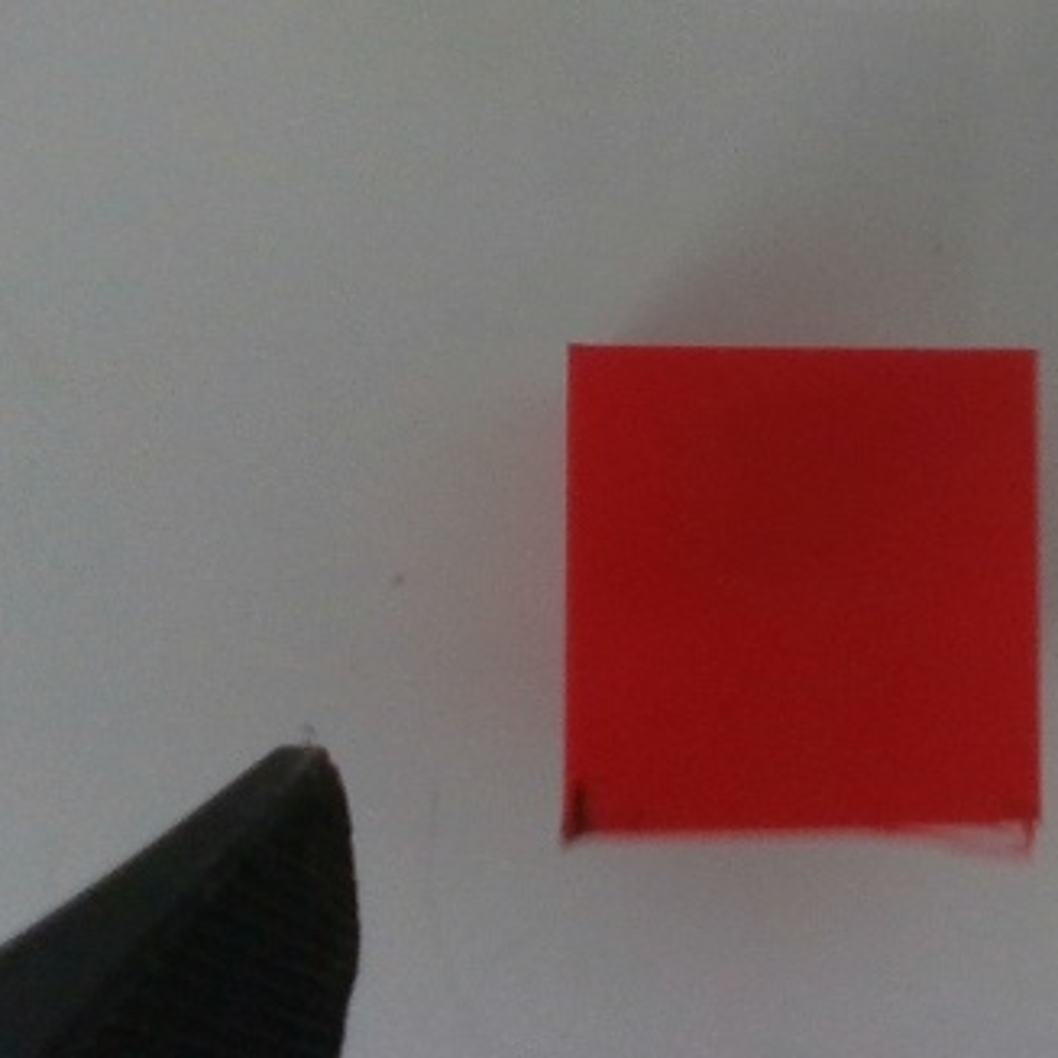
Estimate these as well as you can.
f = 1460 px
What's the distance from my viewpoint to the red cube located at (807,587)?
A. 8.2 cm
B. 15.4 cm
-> B.
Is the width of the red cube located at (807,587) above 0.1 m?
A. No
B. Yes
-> A.
